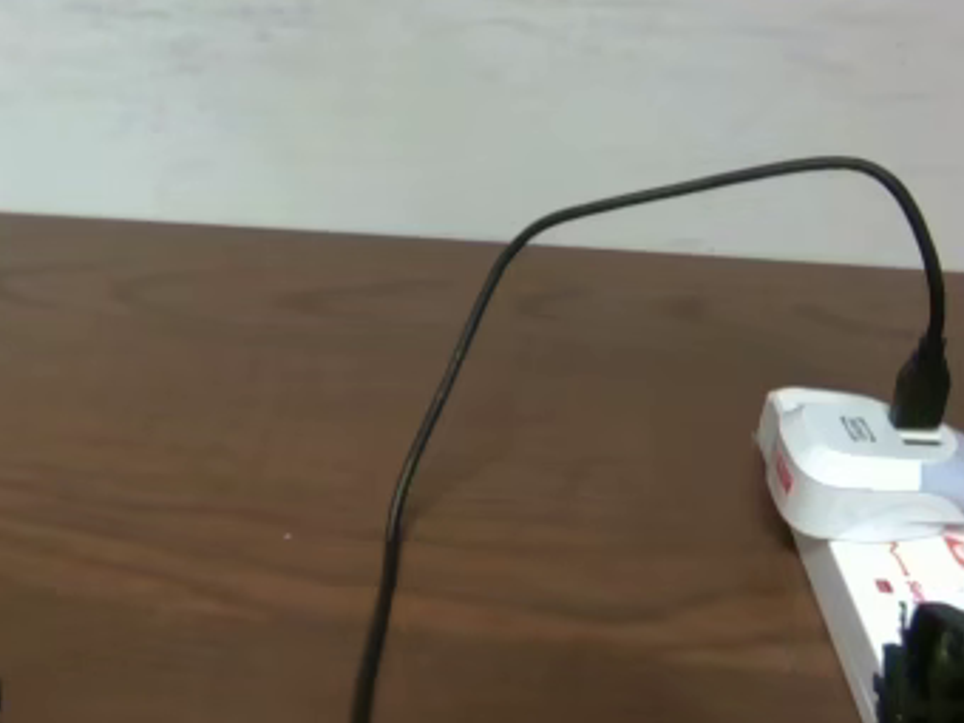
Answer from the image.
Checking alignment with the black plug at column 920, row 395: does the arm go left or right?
Right
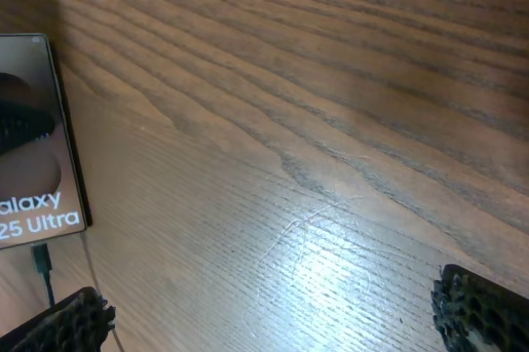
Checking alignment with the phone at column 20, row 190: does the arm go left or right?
Left
